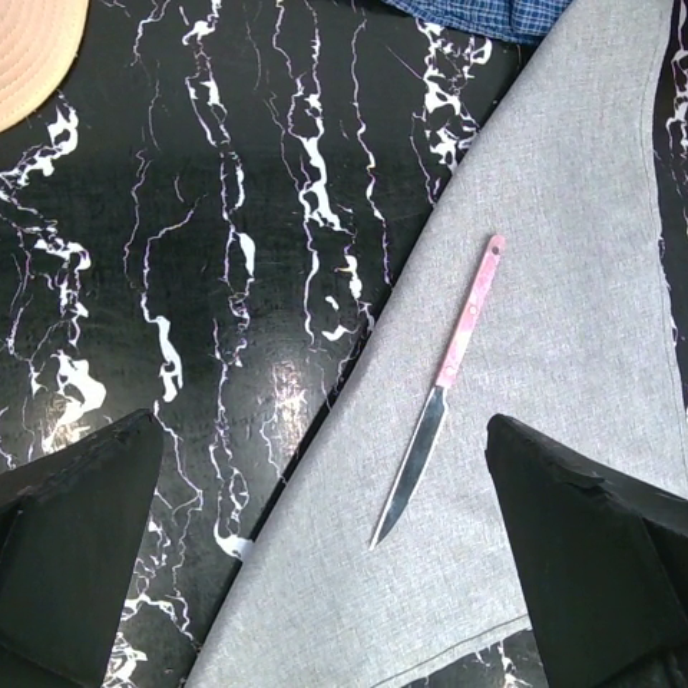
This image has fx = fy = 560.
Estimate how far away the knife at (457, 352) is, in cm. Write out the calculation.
True size: about 22.9 cm
Edges: (385, 536), (503, 237)
Apparent size = sqrt((503 - 385)^2 + (536 - 237)^2) = 321 px
Distance from the camera = focal length * true size / apparent size = 560 * 22.9 / 321 = 40.0 cm
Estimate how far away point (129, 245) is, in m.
0.336
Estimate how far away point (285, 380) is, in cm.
36.4
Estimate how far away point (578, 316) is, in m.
0.427
